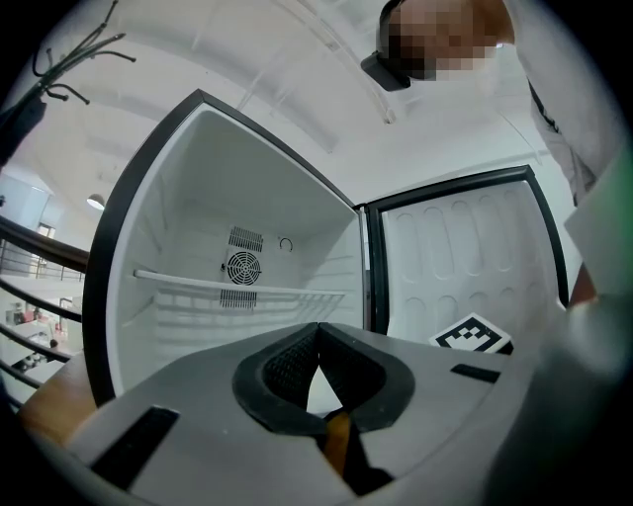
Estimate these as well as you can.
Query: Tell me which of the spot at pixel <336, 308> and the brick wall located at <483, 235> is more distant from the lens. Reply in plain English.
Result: I don't see a brick wall.
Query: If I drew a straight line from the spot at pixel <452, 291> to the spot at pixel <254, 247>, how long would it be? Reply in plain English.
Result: My estimate is 0.440 m.
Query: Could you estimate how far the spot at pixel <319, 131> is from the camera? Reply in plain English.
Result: I'd say 2.628 m.
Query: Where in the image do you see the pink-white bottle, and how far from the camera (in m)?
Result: The camera can't see the pink-white bottle from here.
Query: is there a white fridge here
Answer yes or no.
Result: yes
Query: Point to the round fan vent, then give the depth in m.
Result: <242, 266>, 0.336 m
